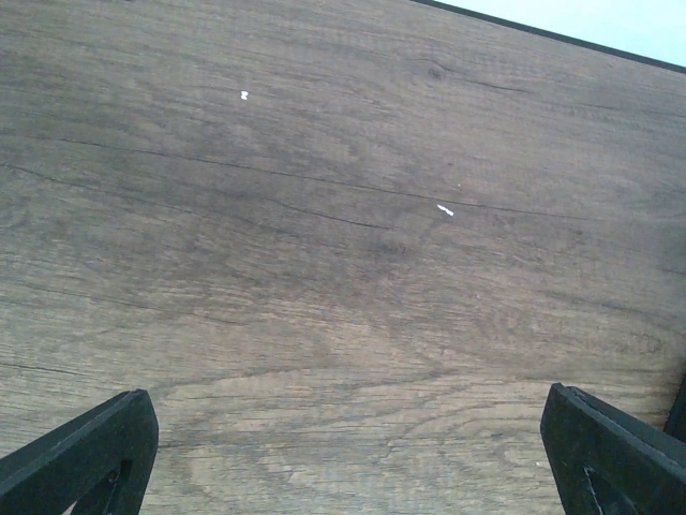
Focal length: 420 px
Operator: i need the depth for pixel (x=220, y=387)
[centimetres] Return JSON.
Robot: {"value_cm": 24.8}
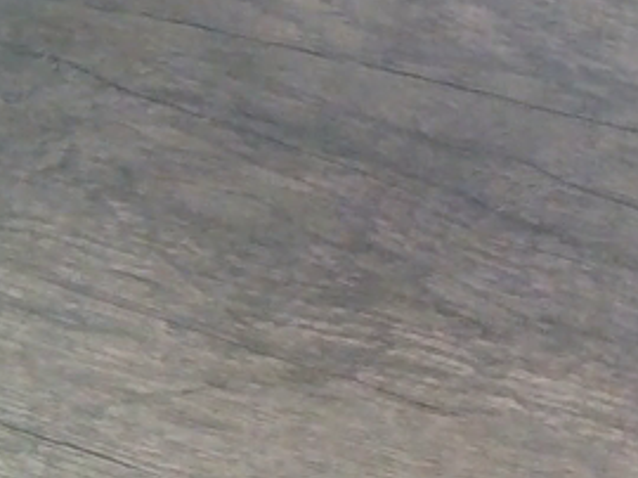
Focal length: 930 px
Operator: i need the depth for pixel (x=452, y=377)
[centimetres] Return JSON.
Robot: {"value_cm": 28.3}
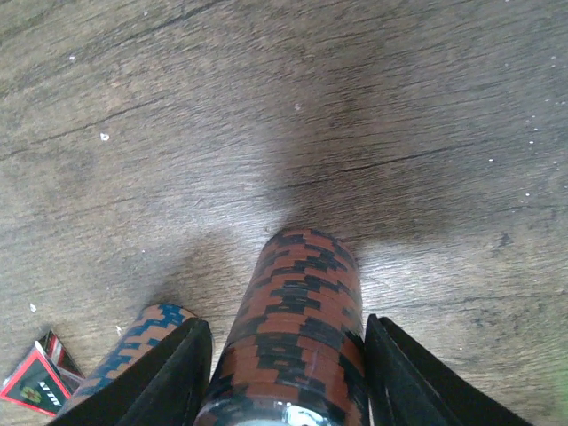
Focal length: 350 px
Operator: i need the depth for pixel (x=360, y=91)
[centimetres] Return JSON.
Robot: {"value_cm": 10.5}
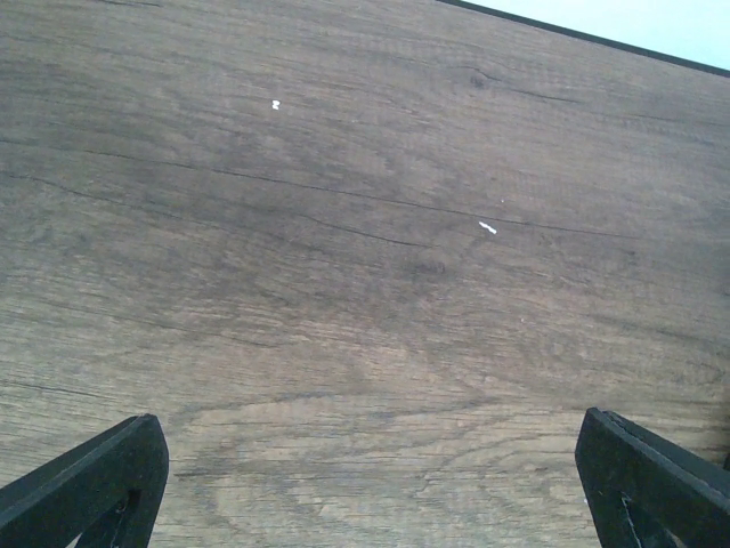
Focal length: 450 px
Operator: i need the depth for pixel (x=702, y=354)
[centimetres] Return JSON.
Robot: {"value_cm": 33.1}
